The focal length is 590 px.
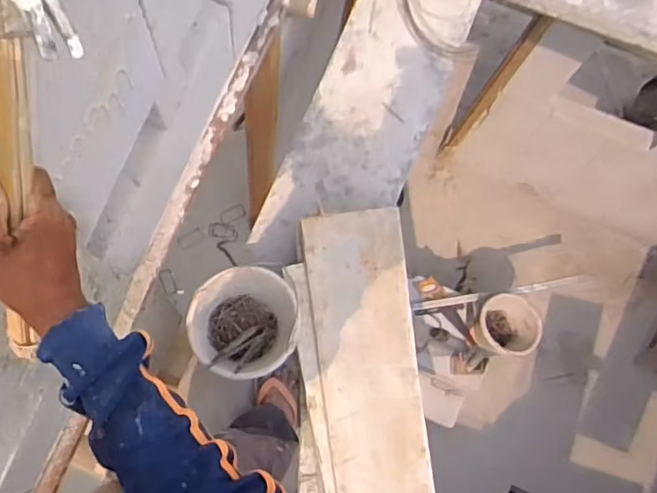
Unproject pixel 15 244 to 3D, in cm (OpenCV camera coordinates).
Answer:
(-23.3, -0.1, 40.9)

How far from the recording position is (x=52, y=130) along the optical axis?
0.715m

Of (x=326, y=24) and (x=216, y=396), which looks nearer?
(x=216, y=396)

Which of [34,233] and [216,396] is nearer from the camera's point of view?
[34,233]

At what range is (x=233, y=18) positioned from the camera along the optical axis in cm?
129.6

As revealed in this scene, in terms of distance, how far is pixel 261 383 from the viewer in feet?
4.596

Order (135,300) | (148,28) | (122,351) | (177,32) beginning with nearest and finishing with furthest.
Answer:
(122,351) → (148,28) → (177,32) → (135,300)

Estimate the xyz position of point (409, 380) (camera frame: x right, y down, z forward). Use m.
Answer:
(0.185, 0.324, 1.401)

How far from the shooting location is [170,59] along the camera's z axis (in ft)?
3.330

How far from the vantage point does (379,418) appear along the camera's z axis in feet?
4.532

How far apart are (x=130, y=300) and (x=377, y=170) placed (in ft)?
2.446

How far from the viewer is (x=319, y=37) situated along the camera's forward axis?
2731mm

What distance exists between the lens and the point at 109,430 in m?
0.419

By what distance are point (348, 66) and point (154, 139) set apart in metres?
0.761

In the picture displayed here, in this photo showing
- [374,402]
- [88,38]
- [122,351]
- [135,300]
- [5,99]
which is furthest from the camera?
[374,402]

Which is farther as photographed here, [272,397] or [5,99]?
[272,397]

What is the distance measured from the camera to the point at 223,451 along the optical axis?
1.439 ft

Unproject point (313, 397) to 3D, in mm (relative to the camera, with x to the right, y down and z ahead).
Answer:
(-41, 358, 1341)

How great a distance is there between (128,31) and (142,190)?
1.187ft

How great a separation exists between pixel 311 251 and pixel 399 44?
0.714 metres

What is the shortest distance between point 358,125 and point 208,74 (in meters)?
0.495

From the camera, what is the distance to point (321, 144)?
5.439 feet

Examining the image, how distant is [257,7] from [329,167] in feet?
1.424
